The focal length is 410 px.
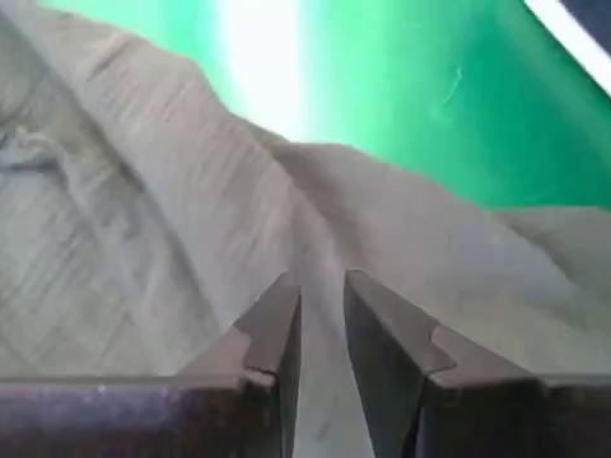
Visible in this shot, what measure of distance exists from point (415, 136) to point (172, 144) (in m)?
0.142

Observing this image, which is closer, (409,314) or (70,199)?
(409,314)

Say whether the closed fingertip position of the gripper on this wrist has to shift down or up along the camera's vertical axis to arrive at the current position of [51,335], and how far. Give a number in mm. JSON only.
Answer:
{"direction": "down", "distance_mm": 30}

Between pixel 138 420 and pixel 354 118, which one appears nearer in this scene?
pixel 138 420

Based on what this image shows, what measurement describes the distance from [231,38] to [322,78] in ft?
0.230

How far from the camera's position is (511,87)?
27.0 cm

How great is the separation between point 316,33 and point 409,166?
0.117 m

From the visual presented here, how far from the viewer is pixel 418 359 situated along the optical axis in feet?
0.215

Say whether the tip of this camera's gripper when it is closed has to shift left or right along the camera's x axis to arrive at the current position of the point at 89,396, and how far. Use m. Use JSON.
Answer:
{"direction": "left", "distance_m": 0.022}

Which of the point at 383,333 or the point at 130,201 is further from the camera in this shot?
the point at 130,201

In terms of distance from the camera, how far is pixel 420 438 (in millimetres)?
65

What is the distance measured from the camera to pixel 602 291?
201mm

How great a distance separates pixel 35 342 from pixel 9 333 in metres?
0.013

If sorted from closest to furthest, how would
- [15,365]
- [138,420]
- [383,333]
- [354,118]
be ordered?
[138,420] → [383,333] → [15,365] → [354,118]

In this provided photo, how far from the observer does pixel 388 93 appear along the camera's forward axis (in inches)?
10.40

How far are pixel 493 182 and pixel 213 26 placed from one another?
0.208 metres

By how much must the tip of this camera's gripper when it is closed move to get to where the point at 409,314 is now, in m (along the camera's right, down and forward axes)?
(0.016, -0.002, -0.029)

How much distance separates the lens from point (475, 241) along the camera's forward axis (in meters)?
0.203

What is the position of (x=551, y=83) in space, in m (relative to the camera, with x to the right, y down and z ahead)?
(0.156, -0.093, 0.272)

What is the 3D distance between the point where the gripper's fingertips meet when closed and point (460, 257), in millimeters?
115

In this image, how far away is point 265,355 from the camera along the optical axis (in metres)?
0.066

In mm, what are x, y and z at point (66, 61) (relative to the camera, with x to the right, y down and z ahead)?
(-125, -88, 208)

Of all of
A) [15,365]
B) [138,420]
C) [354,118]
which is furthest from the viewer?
[354,118]

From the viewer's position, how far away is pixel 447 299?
199 mm

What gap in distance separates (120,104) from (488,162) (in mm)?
204

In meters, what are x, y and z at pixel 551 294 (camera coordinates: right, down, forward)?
(0.114, 0.030, 0.198)

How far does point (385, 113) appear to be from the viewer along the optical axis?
25.7 cm
